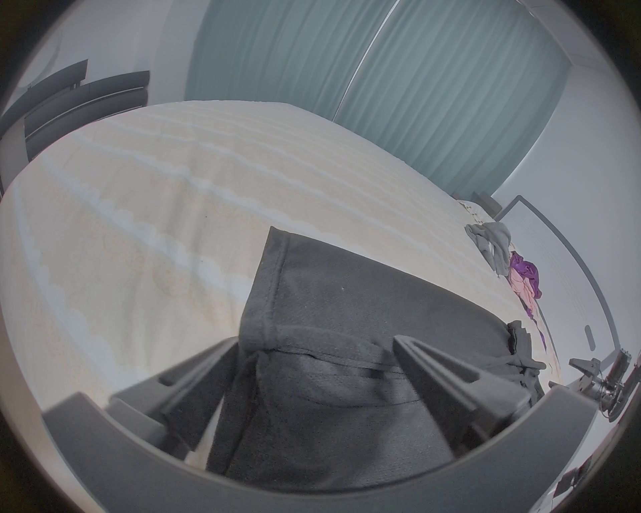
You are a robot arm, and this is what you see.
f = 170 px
Which one's further back, point column 292, row 176 or point column 433, row 134?
Answer:
point column 433, row 134
Roughly how far is point column 292, row 176 from point column 199, row 118 in the actual scene? Report lengths in cm. No need to be exact.
Answer:
28 cm
Work out how much farther point column 372, row 113 lies from the camera than point column 199, row 118 does. Report lengths in cm. No need to be exact.
Answer:
85 cm
Determine whether point column 367, row 304 or point column 190, row 267 is closer to the camera.
Answer:
point column 190, row 267
does point column 451, row 133 exceed 200 cm in distance from the camera
True or false?
Answer:
false
Between point column 372, row 113 and point column 190, row 267, how far is it? Report lengths in cm. No need to be exact.
Answer:
161 cm
